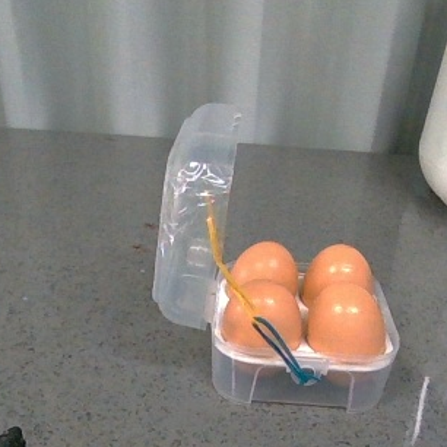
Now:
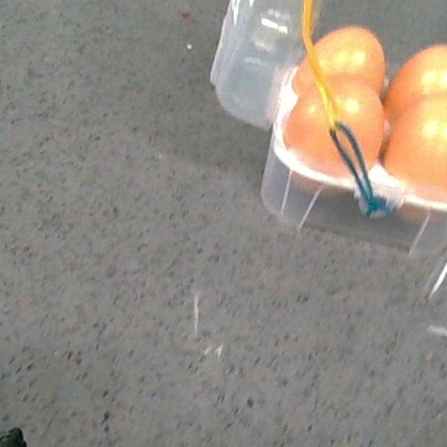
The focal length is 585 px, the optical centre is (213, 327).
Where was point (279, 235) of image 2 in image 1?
[232, 414]
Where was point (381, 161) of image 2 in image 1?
[306, 340]
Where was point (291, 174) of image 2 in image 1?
[233, 362]
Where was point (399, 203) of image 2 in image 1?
[324, 372]
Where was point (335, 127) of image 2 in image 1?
[255, 321]
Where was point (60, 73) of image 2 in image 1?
[36, 308]
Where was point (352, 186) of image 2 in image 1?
[283, 364]
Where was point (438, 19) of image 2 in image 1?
[348, 217]
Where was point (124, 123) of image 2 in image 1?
[92, 340]
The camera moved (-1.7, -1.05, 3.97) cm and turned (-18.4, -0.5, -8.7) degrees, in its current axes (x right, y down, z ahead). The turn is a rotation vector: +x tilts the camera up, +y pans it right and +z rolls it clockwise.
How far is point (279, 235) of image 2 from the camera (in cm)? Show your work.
Match in image 1: (232, 414)
Lens distortion: small
Corrected for the turn = (232, 414) rotated by (18.4, 0.5, 8.7) degrees = (238, 227)
Shift in x = 238 - 279 = -41 px
Pixels from centre = 238 - 213 = 25 px
Depth = (focal length * move right - pixels from centre * move ahead) / shift = (585 * (-1.7) - 25 * 3.97) / (-41) = (-994.5 - 99.25) / (-41) = -1093.75 / (-41) = 26.7 cm
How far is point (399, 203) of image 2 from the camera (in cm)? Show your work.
Match in image 1: (324, 372)
Lens distortion: small
Corrected for the turn = (324, 372) rotated by (18.4, 0.5, 8.7) degrees = (338, 199)
Shift in x = 338 - 399 = -61 px
Pixels from centre = 338 - 213 = 125 px
Depth = (focal length * move right - pixels from centre * move ahead) / shift = (585 * (-1.7) - 125 * 3.97) / (-61) = (-994.5 - 496.25) / (-61) = -1490.75 / (-61) = 24.4 cm
